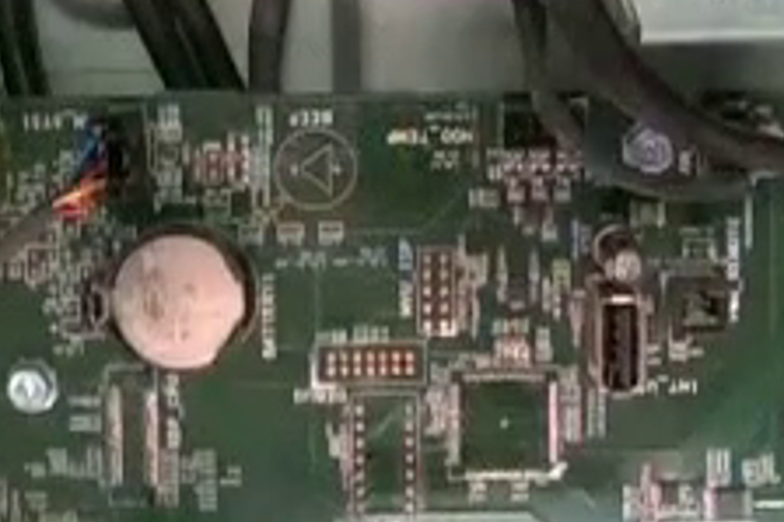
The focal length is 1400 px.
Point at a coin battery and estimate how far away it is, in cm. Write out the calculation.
Position in the image: (187, 299)
Opposite edges: (123, 258), (230, 338)
Apparent span = √((230 - 123)² + (338 - 258)²) = 134 px
True span ≈ 2.0 cm
Depth = focal length · true span / apparent span = 1400 · 2.0 / 134 = 20.9 cm
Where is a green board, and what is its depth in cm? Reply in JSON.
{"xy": [404, 415], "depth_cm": 21.3}
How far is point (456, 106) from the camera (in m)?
0.211
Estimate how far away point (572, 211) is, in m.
0.212
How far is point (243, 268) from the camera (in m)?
0.209
